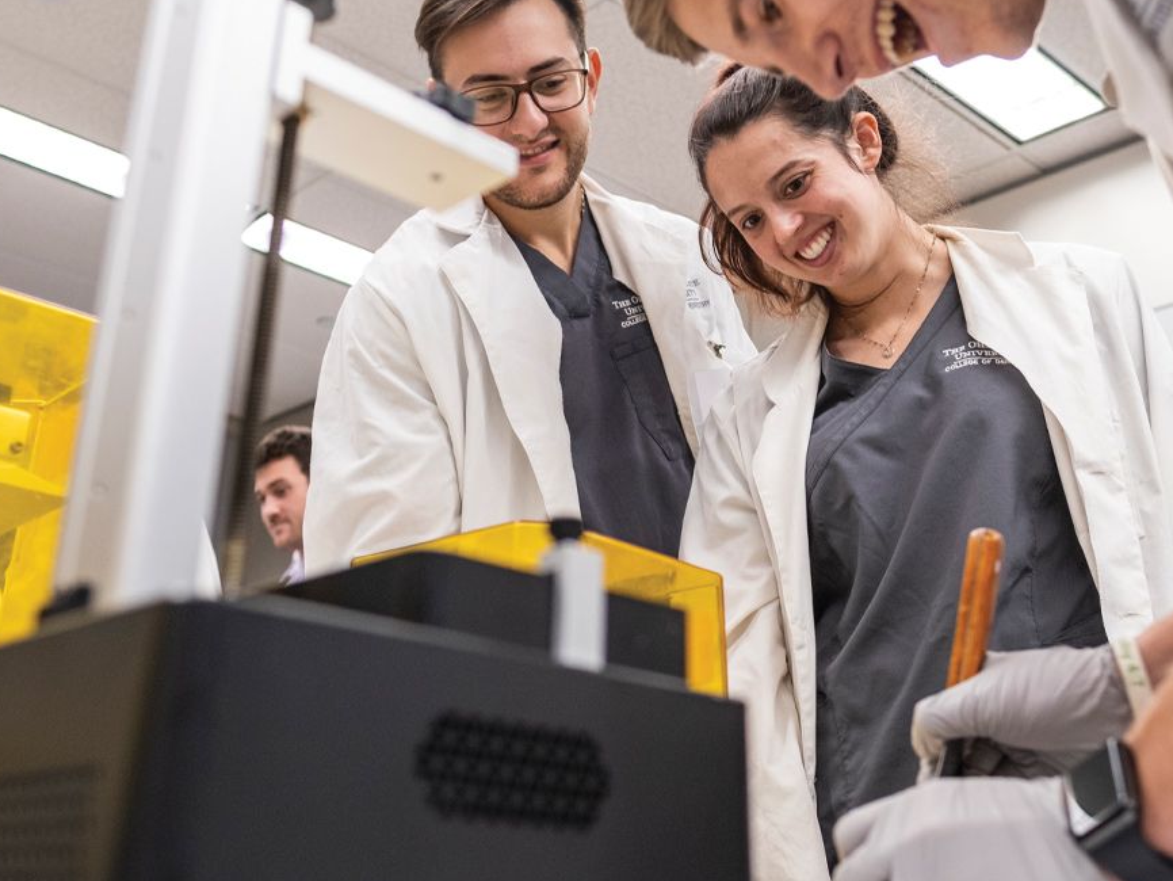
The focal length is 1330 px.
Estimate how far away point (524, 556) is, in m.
1.075
